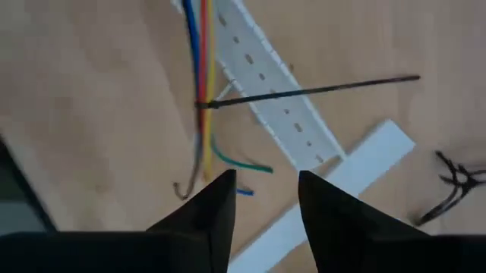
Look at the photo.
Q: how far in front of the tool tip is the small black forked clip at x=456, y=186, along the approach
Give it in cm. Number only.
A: 17.2
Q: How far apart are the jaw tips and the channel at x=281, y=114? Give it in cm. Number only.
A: 19.8
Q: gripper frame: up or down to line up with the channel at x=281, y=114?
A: down
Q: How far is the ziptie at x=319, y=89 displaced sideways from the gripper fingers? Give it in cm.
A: right: 7.3
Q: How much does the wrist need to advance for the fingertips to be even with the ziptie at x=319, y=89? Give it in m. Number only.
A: 0.194
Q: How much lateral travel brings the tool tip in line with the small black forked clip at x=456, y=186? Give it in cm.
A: right: 25.3
